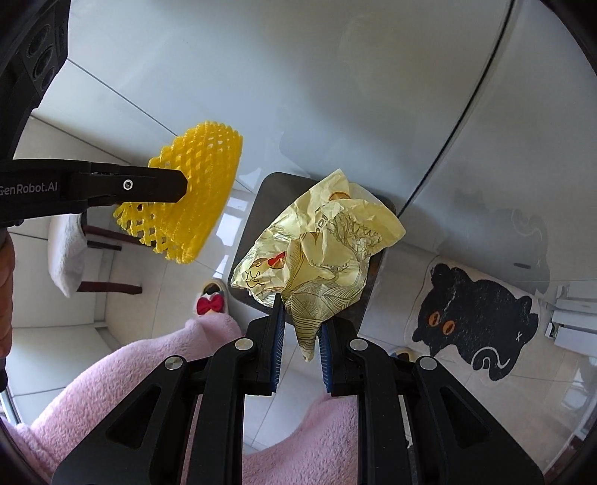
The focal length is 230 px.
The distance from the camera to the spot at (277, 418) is 63.3 cm.
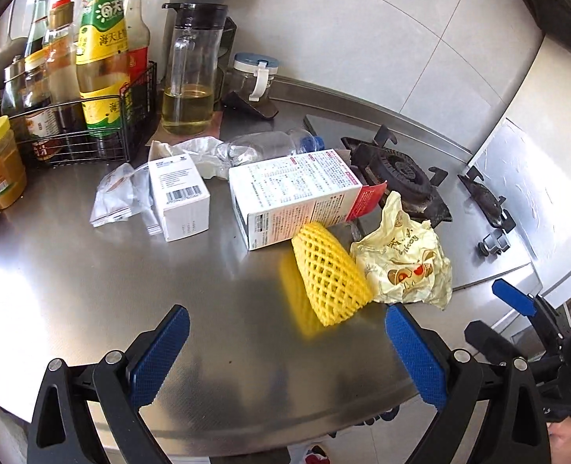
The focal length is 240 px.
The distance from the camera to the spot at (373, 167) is 37.9 cm.
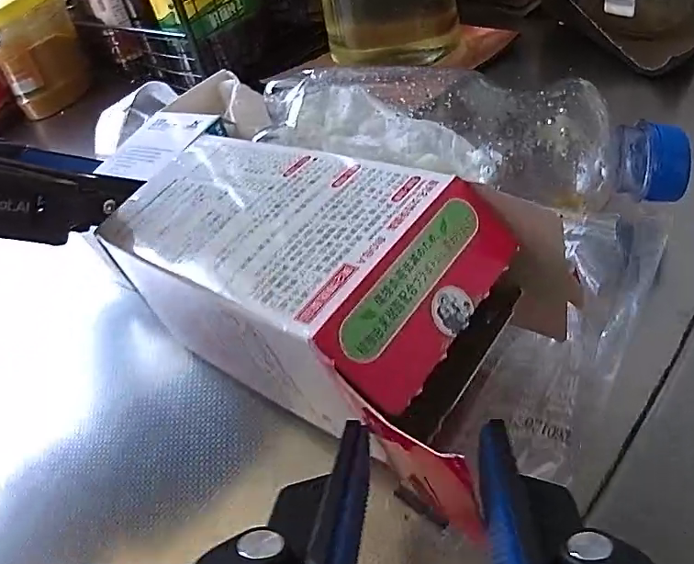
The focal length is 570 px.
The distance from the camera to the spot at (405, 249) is 11.7 cm.
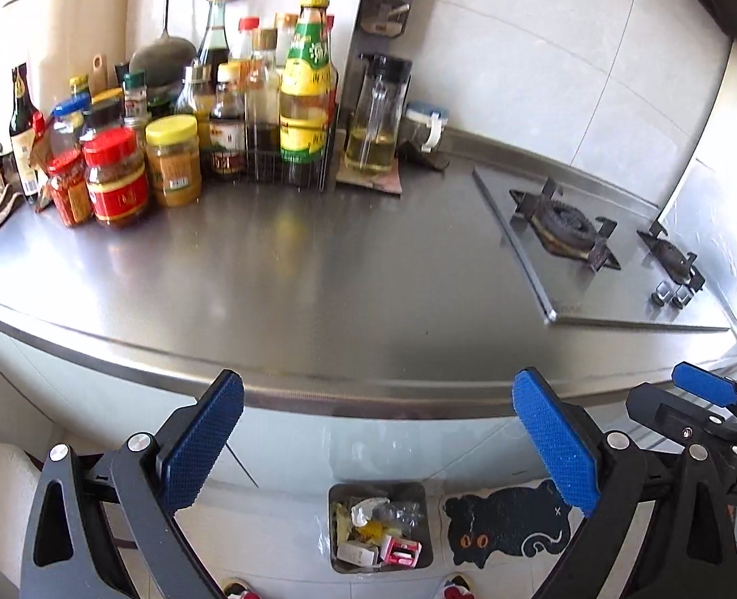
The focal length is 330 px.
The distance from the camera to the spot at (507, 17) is 44.5 cm.
